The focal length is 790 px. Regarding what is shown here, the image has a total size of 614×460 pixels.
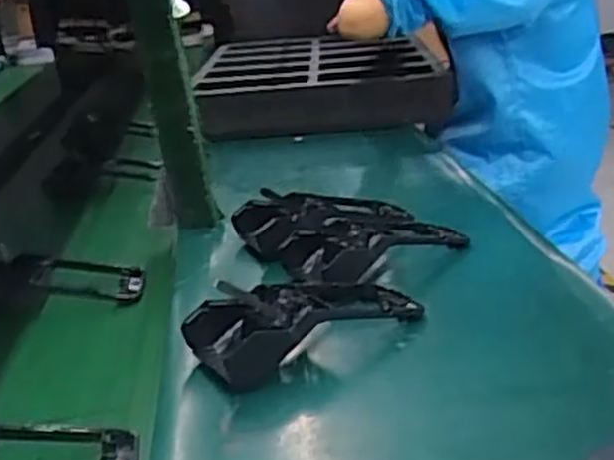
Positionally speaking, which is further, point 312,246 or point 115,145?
point 115,145

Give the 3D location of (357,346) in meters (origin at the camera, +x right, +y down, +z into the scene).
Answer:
(0.040, 0.092, 0.615)

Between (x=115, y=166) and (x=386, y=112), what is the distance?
1.420 feet

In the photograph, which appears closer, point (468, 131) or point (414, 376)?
point (414, 376)

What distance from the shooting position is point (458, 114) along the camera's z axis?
1.346m

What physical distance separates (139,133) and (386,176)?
0.555 meters

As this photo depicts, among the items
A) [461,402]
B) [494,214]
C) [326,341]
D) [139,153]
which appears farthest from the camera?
[139,153]

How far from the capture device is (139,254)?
933 mm

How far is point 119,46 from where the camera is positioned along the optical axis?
2712 millimetres

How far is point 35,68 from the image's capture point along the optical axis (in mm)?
2735

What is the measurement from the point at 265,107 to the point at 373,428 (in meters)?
0.811

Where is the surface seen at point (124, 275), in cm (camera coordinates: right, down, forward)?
(-17.9, 4.5, 78.4)

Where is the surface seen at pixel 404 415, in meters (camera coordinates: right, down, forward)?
(0.065, 0.122, 0.514)

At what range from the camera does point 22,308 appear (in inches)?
29.55

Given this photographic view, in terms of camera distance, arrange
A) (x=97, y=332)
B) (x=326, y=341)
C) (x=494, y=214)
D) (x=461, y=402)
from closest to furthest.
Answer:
(x=461, y=402), (x=326, y=341), (x=97, y=332), (x=494, y=214)

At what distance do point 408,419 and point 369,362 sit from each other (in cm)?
9.3

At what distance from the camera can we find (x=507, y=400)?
51.7 cm

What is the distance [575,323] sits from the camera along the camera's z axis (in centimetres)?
59.6

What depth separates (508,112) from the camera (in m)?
1.278

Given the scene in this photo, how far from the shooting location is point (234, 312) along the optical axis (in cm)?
61.7

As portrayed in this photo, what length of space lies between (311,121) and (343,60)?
11.7cm

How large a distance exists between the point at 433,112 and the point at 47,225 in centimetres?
62.1

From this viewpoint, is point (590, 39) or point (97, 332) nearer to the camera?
point (97, 332)
